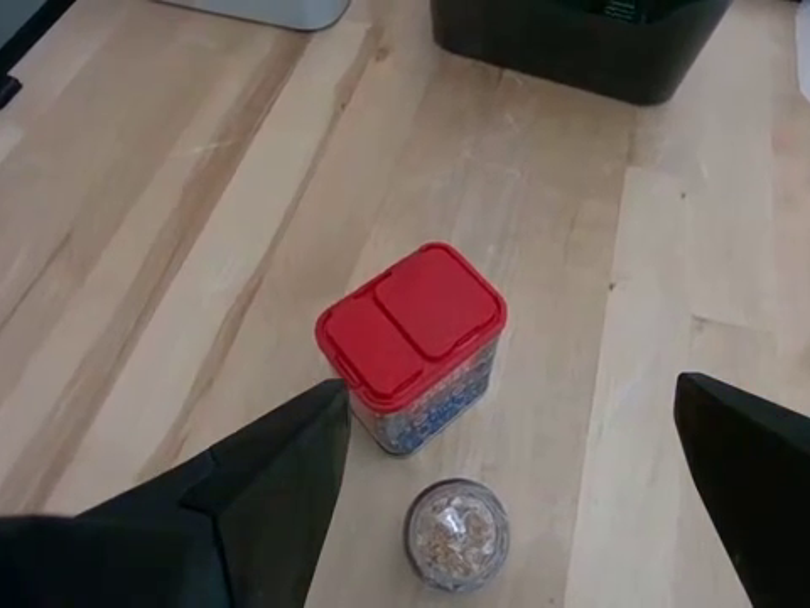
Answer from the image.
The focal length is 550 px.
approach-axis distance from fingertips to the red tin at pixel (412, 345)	8 centimeters
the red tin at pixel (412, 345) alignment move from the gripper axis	3 centimeters left and 3 centimeters down
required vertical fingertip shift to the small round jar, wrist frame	9 centimeters down
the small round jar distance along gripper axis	6 centimeters
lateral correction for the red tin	left
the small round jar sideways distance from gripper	1 centimeter left
